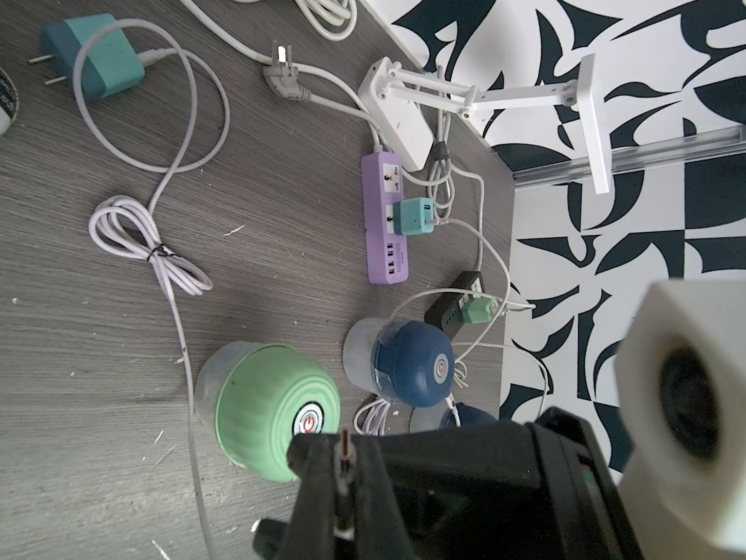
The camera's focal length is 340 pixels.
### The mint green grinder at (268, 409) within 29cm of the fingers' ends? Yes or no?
Yes.

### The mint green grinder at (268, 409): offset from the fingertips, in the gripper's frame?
Left by 4.4cm, down by 8.9cm, forward by 9.8cm.

